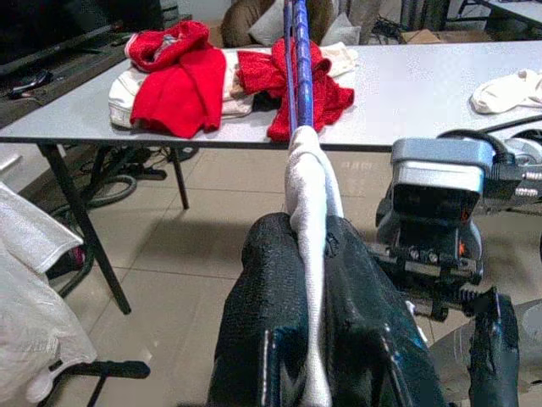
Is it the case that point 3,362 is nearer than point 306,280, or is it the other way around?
point 306,280

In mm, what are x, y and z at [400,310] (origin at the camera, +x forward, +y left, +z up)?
(62, -23, -19)

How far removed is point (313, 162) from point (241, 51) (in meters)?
0.759

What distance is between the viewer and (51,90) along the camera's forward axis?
118.9 cm

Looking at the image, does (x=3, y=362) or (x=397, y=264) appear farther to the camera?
(x=3, y=362)

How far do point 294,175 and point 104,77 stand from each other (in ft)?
3.430

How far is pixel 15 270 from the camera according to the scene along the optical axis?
0.658 metres

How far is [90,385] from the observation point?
0.939 meters

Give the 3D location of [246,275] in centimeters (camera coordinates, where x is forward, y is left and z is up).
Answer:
(6.6, 0.6, -1.3)

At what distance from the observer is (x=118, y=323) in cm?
108.2

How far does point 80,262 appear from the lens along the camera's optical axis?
1.243 meters

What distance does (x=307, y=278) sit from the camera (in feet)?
0.220

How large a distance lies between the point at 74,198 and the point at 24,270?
22.0 centimetres

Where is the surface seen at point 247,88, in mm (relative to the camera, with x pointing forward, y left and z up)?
(688, 57, 237)

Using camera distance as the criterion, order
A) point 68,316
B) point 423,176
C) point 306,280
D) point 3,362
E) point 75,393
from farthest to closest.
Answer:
point 75,393
point 68,316
point 3,362
point 423,176
point 306,280

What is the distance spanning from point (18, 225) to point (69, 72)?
0.948 metres

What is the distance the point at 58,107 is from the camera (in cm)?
81.2

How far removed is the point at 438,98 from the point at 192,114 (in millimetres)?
533

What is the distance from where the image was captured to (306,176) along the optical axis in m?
0.083

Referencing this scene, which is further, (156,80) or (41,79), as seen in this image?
(41,79)

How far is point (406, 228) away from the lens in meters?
0.190

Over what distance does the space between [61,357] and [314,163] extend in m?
0.934

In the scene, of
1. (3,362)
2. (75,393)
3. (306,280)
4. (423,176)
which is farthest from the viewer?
(75,393)
